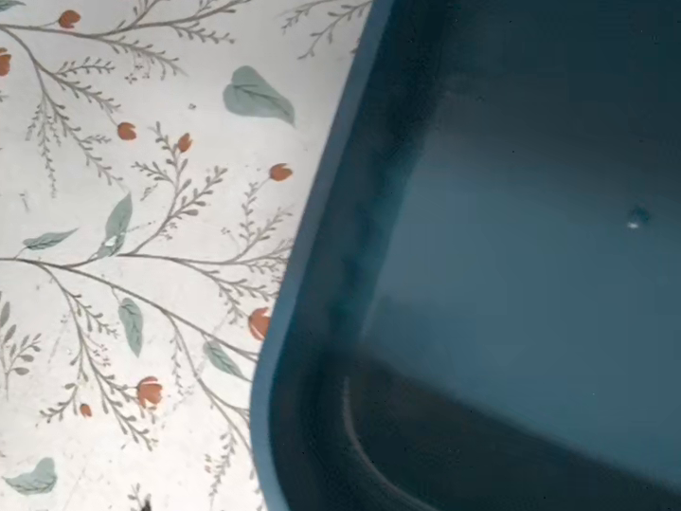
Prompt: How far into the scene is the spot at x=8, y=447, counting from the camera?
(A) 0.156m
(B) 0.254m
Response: (B) 0.254m

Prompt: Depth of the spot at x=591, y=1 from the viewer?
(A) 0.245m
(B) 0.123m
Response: (A) 0.245m

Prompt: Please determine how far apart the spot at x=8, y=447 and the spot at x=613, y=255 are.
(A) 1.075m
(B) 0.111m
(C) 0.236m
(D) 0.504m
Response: (C) 0.236m

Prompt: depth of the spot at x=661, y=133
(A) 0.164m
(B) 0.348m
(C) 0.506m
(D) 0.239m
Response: (D) 0.239m

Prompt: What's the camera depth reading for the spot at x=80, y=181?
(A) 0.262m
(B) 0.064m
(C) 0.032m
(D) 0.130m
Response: (A) 0.262m

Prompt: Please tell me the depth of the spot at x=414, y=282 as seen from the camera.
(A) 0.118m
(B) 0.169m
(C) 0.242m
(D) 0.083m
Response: (C) 0.242m

